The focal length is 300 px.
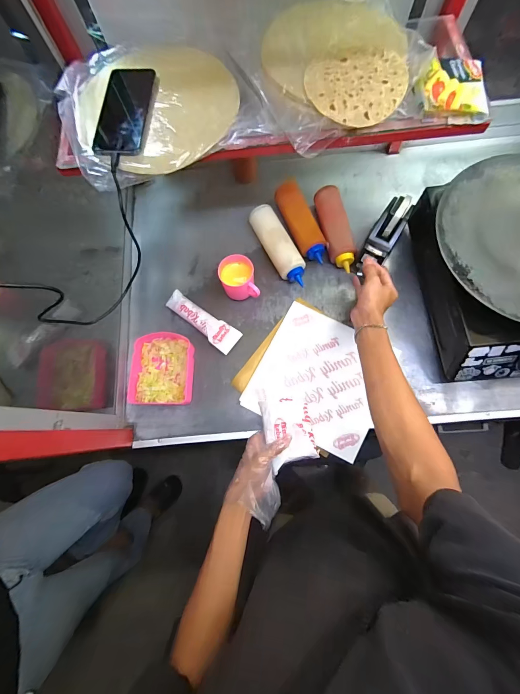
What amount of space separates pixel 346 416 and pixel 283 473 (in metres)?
0.928

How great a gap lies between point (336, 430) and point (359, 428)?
0.045 metres

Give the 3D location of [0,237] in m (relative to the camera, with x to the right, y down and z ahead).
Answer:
(-0.712, -0.301, 0.818)

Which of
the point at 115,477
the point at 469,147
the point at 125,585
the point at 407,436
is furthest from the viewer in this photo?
the point at 125,585

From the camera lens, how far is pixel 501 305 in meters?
0.491

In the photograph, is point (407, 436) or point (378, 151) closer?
point (407, 436)

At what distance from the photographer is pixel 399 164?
757 mm

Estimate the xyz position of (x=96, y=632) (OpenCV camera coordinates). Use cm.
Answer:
(-57.9, 100.7, 105.3)

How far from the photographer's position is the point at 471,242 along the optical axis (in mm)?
525

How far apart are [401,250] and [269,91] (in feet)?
1.398

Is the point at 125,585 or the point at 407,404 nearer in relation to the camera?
the point at 407,404

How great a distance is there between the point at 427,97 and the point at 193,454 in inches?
57.06

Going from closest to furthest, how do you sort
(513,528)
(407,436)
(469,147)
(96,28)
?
(407,436) < (96,28) < (469,147) < (513,528)

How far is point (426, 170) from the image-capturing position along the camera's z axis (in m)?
0.736

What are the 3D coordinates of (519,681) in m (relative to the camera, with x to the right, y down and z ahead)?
(0.150, 0.194, 0.173)

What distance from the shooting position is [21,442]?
44.5 cm

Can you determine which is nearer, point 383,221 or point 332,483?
point 383,221

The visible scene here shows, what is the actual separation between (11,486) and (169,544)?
69.4 cm

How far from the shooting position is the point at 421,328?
2.104 ft

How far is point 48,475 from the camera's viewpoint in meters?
1.338

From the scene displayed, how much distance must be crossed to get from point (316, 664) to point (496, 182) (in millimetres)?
760

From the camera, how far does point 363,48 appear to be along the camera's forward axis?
1.494ft

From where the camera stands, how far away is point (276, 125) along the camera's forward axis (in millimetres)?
438
